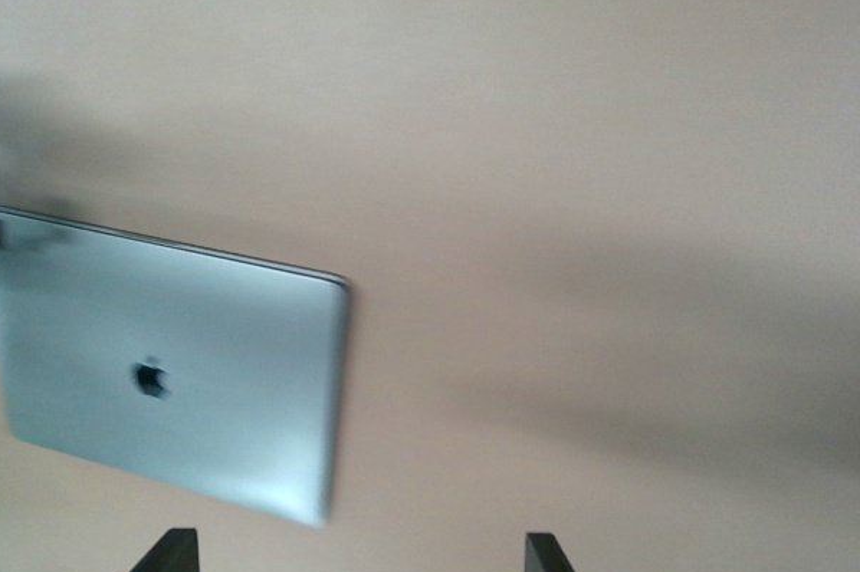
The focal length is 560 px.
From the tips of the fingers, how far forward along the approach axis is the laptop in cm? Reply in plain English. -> The remaining forward travel before the fingers are even with the laptop is 27.1 cm.
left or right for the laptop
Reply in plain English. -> Measured against the claw, the laptop lies left.
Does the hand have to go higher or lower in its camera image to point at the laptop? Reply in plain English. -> In the wrist camera image, pointing straight at the laptop requires the gripper to move up.
